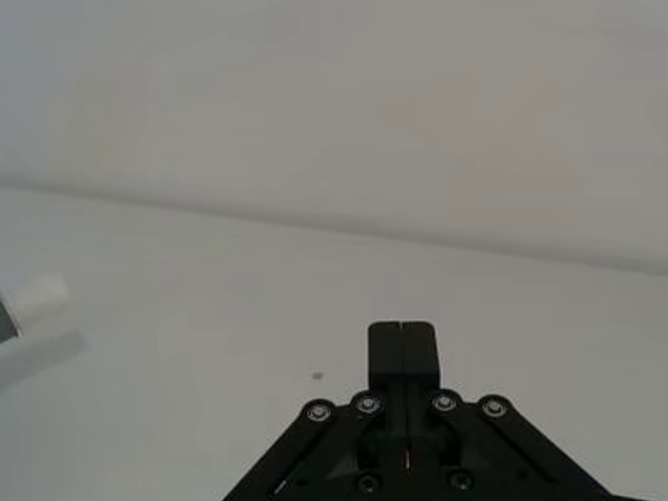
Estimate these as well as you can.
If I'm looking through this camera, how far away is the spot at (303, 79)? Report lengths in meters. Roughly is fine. ~0.47 meters
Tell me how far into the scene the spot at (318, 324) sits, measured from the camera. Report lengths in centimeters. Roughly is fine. ~41 centimeters
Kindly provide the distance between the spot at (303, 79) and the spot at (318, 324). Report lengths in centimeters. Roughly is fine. ~18 centimeters
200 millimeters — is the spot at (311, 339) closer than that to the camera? no
